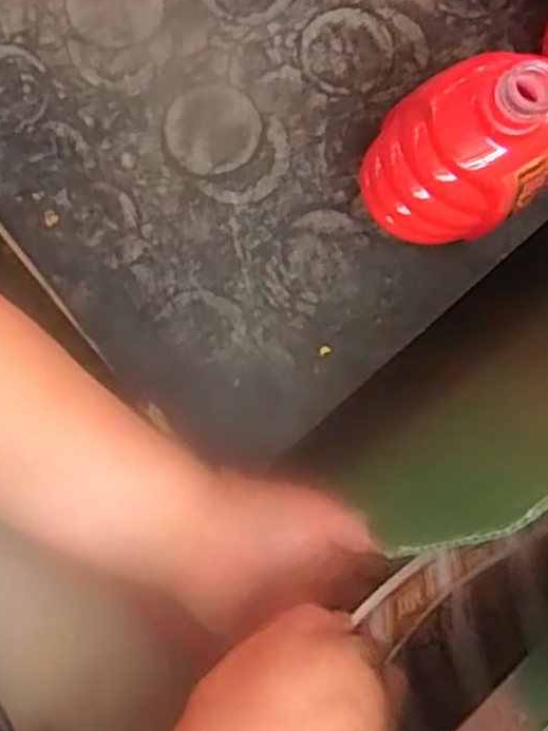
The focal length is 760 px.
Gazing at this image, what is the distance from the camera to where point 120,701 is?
0.407m

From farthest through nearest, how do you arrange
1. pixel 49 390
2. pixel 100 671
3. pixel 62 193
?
pixel 62 193 → pixel 100 671 → pixel 49 390

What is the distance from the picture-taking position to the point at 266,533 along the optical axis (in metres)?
0.424

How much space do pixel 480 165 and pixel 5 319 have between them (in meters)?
0.253

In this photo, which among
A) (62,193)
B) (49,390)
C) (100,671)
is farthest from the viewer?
(62,193)

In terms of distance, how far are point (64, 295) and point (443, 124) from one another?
0.263 meters

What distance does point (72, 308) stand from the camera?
19.27 inches

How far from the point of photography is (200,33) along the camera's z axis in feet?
1.627

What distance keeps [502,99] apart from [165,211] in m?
0.239

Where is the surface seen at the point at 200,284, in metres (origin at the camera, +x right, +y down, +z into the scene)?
(-0.049, -0.056, 0.492)

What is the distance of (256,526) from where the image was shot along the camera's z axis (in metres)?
0.424

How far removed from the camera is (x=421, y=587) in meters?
0.428

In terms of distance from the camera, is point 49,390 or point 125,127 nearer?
point 49,390

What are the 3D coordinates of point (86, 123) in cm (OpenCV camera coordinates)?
(-12.9, -16.6, 49.3)

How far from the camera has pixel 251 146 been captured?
49.3cm

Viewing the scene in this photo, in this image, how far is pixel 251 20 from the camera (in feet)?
1.634

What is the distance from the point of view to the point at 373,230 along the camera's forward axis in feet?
1.633

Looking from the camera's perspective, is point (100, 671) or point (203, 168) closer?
point (100, 671)

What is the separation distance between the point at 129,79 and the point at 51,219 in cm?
11.1

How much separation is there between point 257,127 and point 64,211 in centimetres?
14.1

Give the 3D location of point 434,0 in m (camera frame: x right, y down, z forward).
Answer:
(0.114, -0.259, 0.496)

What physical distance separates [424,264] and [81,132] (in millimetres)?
248

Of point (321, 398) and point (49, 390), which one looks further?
point (321, 398)
